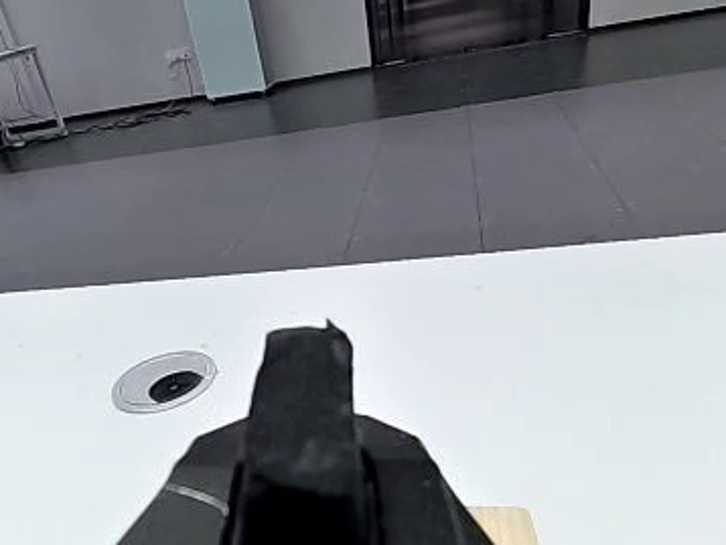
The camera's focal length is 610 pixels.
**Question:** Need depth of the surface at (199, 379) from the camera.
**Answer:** 29.2 cm

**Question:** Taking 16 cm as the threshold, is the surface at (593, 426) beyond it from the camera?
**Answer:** yes

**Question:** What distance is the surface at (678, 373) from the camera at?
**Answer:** 25.7 cm

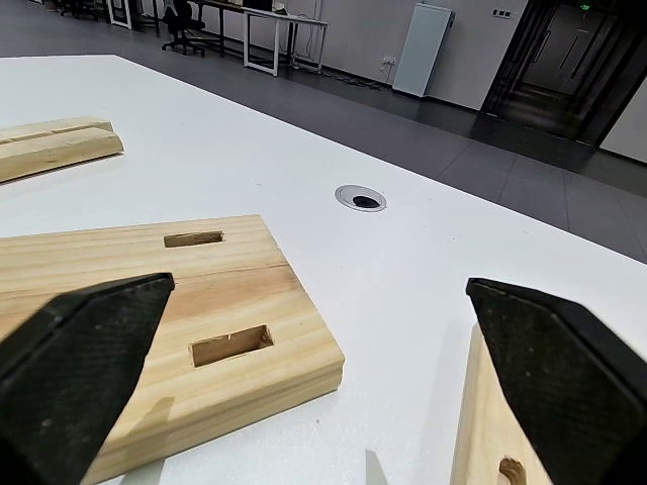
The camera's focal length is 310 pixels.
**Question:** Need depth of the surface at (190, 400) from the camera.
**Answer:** 12.1 cm

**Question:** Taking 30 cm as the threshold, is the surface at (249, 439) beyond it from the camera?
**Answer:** no

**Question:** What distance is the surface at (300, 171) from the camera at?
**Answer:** 37.0 cm

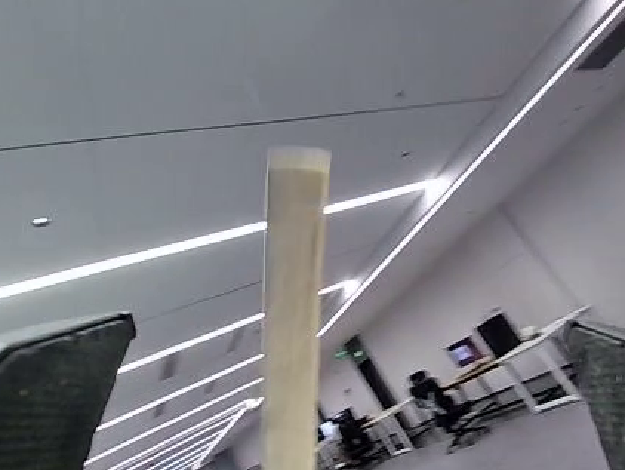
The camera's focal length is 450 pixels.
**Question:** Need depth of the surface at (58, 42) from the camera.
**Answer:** 175.0 cm

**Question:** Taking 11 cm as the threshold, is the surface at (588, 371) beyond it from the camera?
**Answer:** no

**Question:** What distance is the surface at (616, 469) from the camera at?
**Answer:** 7.1 cm

